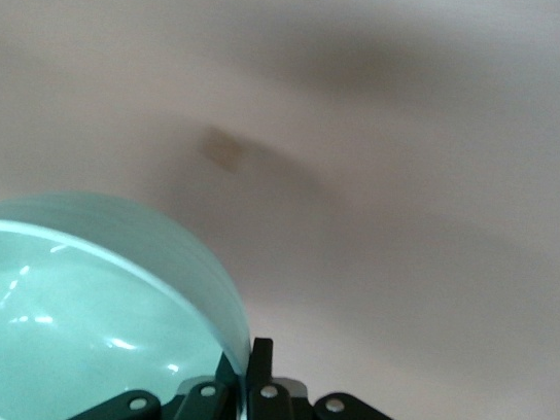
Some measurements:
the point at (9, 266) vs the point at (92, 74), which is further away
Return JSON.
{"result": "point at (92, 74)"}

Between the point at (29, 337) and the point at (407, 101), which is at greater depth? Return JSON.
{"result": "point at (407, 101)"}

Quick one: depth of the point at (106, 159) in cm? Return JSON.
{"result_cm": 31}

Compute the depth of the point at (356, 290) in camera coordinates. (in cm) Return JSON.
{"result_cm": 30}

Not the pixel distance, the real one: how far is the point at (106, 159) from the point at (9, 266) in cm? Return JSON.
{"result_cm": 16}

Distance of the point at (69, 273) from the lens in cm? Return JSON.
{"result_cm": 18}

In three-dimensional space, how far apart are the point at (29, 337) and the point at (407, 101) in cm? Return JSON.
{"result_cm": 23}

